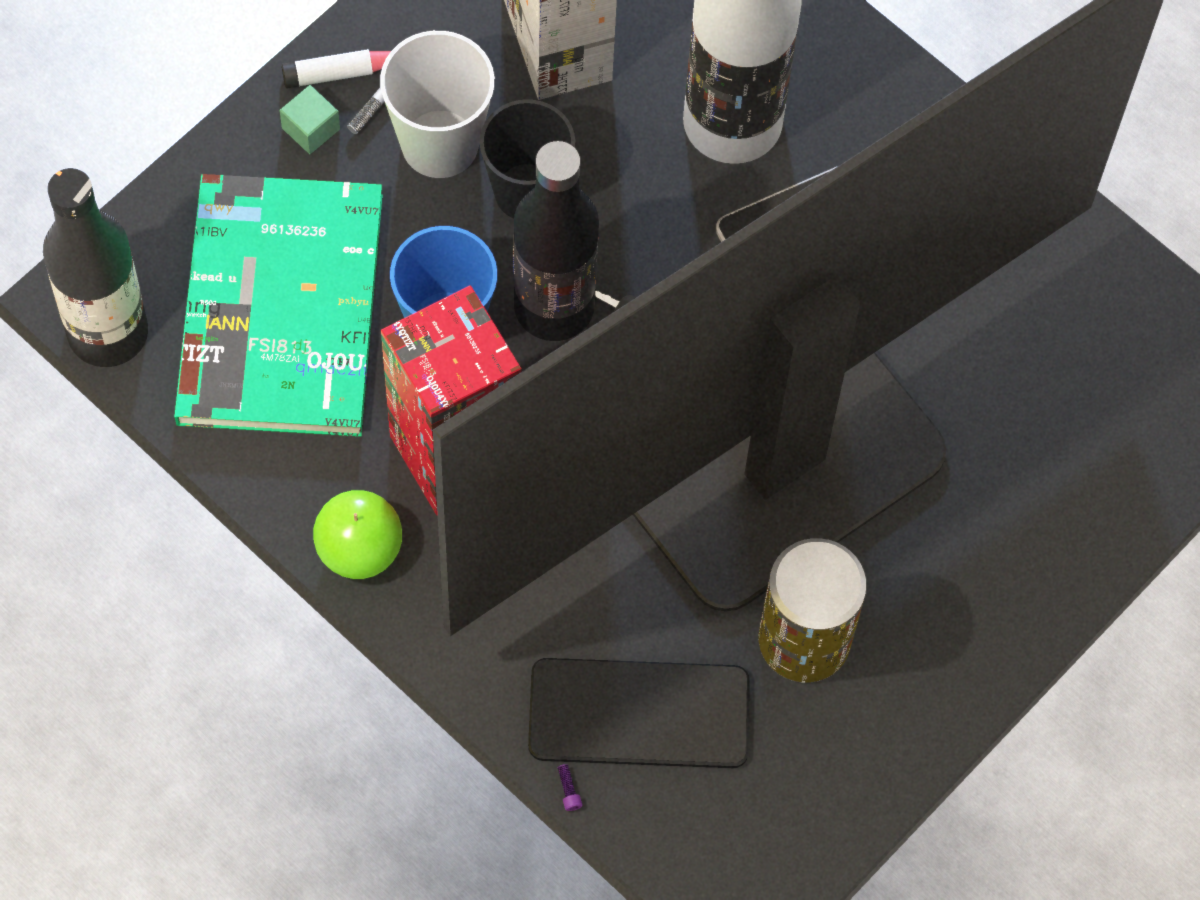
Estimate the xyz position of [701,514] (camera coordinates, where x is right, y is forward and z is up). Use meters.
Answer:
(0.073, 2.451, -0.046)

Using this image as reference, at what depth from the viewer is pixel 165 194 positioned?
8.367 ft

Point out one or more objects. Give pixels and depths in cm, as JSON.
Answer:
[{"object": "cup", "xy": [519, 147], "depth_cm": 254.2}, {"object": "bottle", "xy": [555, 249], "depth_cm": 237.6}]

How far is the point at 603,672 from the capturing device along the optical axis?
2405 mm

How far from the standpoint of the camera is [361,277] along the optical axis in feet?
8.229

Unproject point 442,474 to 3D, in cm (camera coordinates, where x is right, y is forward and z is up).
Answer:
(-9.6, 206.6, -1.5)

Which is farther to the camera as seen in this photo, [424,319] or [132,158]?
[132,158]

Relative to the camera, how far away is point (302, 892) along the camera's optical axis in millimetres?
3256

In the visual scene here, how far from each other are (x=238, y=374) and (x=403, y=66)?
25.9 centimetres

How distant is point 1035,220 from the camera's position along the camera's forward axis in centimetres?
241.5

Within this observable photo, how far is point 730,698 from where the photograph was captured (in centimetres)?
240.0

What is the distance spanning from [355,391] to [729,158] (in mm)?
340

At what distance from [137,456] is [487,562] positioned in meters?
1.231

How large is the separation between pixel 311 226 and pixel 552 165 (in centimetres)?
28.3

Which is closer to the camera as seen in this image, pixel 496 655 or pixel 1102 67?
pixel 1102 67

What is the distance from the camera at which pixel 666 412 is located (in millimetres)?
2241

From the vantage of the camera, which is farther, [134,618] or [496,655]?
[134,618]

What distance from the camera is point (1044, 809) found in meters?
3.305
